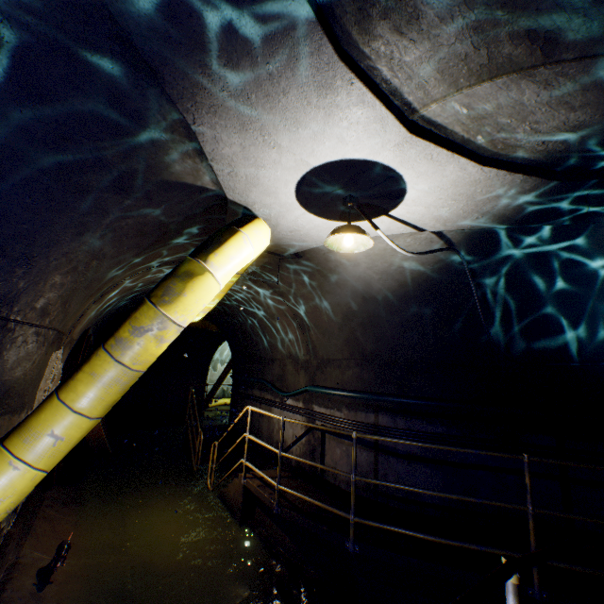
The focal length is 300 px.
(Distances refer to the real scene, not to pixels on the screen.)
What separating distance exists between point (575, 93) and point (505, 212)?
1.71m

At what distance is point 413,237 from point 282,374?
5.00 meters

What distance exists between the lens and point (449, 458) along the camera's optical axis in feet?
15.1

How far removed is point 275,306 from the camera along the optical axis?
6.98 meters

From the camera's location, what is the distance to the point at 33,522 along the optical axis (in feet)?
14.8

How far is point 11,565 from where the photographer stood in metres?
3.57

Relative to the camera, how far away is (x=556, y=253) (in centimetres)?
384

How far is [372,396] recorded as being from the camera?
203 inches

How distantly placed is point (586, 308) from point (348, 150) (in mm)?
4128

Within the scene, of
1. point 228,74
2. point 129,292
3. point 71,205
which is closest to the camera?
point 228,74

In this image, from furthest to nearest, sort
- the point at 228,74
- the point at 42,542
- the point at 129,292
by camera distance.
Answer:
the point at 129,292
the point at 42,542
the point at 228,74

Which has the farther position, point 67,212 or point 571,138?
point 67,212

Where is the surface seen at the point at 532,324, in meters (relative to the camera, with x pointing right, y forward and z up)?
(3.38, 4.43, -0.33)

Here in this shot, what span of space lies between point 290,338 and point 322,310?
1.74 meters

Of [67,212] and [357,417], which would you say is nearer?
[67,212]

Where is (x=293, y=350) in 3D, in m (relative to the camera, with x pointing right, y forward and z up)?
(-0.19, 7.22, -1.16)

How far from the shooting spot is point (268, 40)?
5.52ft

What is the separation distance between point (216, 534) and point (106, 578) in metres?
1.88

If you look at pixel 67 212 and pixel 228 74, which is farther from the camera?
pixel 67 212

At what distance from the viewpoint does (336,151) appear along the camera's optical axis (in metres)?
2.49

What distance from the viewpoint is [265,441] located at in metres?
8.00

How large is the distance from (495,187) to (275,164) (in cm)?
205

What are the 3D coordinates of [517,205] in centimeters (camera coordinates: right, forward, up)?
(218, 305, 98)
